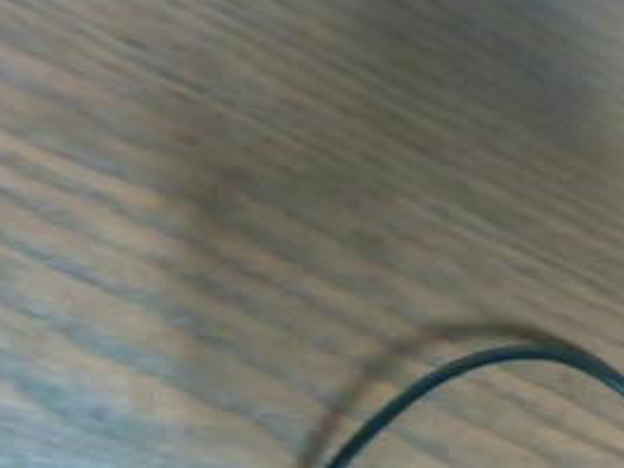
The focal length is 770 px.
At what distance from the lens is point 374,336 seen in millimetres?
239

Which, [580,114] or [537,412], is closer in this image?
[537,412]

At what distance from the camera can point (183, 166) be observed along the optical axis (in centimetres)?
23.9

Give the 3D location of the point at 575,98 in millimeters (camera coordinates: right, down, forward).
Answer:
(93, -48, 265)

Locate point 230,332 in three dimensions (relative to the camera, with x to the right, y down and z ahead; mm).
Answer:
(-23, 29, 233)

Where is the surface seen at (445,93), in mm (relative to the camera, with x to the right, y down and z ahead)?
(45, -47, 257)

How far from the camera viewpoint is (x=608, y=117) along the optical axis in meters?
0.266

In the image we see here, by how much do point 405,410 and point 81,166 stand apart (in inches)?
4.65

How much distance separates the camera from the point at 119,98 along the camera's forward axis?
24.0 cm

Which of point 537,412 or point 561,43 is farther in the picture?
point 561,43

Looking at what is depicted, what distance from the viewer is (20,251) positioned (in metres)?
0.228

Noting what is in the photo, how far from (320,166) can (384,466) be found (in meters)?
0.095

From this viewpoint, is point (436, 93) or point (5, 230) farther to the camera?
point (436, 93)

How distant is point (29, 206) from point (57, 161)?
15 mm

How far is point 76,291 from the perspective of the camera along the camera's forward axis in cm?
22.9

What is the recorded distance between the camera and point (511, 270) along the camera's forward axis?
25.0 cm

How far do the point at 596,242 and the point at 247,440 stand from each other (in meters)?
0.135

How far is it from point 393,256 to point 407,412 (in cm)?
5.0

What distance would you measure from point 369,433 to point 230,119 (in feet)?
0.343

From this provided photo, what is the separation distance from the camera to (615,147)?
10.41 inches

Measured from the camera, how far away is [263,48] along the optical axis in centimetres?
25.0
